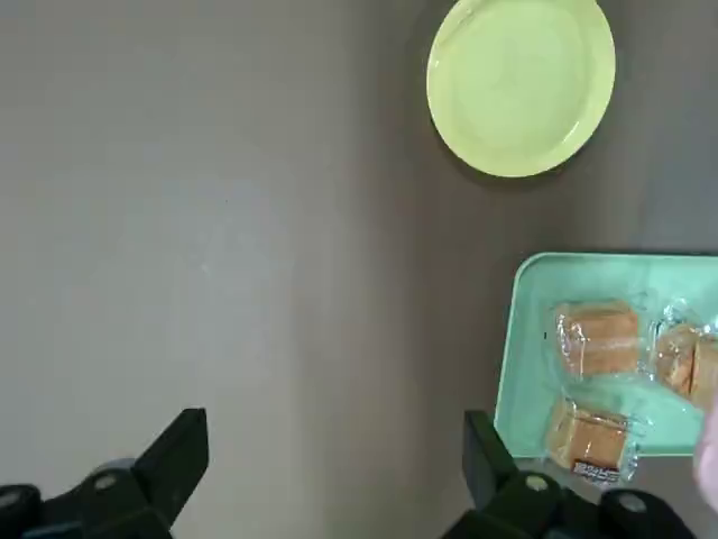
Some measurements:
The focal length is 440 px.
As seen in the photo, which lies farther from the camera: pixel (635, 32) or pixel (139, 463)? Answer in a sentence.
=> Pixel (635, 32) is further.
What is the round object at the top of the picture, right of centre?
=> A yellow-green plate
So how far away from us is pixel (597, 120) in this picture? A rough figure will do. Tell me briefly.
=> Approximately 44 cm.
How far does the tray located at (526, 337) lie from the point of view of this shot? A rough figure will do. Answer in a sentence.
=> The camera is 51 cm from the tray located at (526, 337).
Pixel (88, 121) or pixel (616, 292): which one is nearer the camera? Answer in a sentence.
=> It looks like pixel (88, 121) is nearer.
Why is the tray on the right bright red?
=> It isn't red; it's mint green.
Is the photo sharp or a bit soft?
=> A bit soft and grainy
